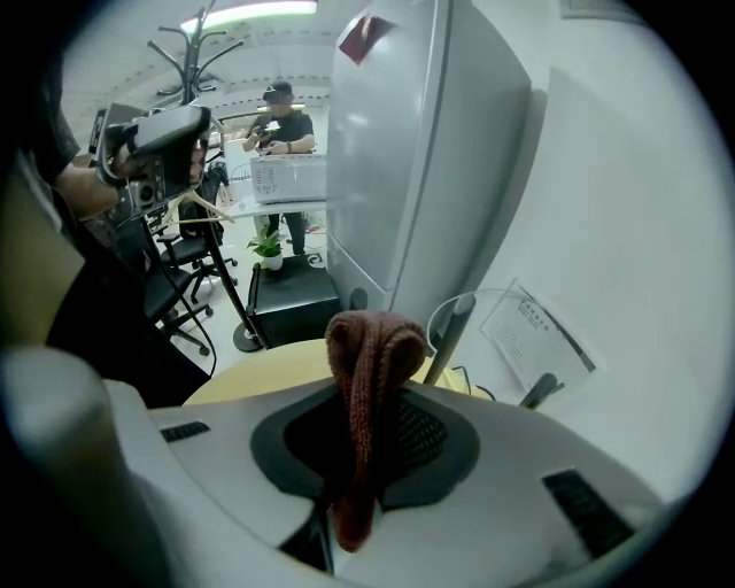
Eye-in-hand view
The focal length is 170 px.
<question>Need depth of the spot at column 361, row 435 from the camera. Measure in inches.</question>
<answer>2.9</answer>
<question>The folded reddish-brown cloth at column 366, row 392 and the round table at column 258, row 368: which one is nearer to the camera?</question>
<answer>folded reddish-brown cloth</answer>
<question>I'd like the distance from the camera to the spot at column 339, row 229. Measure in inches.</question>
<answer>25.8</answer>
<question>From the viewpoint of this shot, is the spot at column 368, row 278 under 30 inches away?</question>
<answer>Yes</answer>
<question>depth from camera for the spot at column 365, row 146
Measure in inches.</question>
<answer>14.5</answer>
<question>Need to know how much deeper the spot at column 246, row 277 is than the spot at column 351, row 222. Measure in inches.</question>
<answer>38.6</answer>
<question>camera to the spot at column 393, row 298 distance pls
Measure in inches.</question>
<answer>21.3</answer>
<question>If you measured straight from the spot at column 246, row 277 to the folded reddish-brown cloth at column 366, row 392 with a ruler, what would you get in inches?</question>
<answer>75.2</answer>
